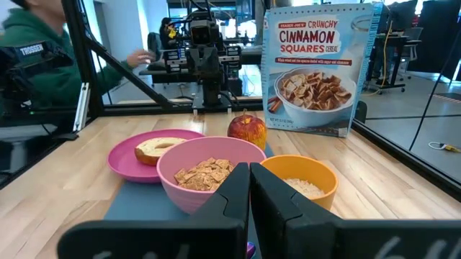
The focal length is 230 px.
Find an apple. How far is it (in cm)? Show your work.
Position in the image: (247, 129)
Edges: (231, 121), (266, 135)
Apparent span = sqrt((266 - 231)^2 + (135 - 121)^2) = 38 px
Actual span ≈ 6.9 cm
Depth = focal length * actual span / apparent span = 230 * 6.9 / 38 = 41.8 cm
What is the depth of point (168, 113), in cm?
74.4
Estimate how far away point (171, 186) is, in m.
0.268
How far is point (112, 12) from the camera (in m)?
4.385
